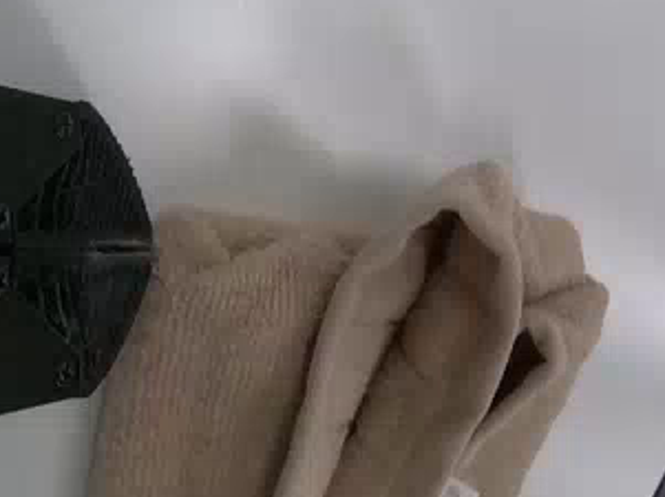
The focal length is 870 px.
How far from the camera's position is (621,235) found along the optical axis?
533 millimetres

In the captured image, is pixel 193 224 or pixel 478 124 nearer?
pixel 193 224

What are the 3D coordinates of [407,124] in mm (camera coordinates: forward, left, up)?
(302, -27, 43)

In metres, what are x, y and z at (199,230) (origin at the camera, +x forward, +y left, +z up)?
(0.217, 0.032, 0.004)

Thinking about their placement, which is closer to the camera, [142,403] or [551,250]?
[142,403]

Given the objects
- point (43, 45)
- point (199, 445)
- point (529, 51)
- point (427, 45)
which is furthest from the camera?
point (529, 51)

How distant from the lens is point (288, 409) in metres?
0.232

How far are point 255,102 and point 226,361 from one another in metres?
0.071

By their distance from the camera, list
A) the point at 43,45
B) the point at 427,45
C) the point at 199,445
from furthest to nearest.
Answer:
the point at 427,45
the point at 199,445
the point at 43,45

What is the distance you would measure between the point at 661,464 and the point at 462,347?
712 millimetres

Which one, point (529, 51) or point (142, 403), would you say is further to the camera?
point (529, 51)

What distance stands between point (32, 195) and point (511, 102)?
22.7 cm

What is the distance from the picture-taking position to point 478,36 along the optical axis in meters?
0.321

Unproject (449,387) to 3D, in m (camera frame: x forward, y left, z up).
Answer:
(0.245, -0.034, -0.040)

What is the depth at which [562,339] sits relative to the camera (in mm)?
272

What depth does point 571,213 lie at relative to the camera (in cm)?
45.3

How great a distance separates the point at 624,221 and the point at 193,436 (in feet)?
1.243

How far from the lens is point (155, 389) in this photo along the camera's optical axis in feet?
0.714

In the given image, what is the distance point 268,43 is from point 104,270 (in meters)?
0.084

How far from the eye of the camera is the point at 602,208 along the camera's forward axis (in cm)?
49.0

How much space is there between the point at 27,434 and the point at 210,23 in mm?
108

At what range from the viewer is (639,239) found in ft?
1.855

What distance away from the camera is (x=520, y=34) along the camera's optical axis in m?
0.347
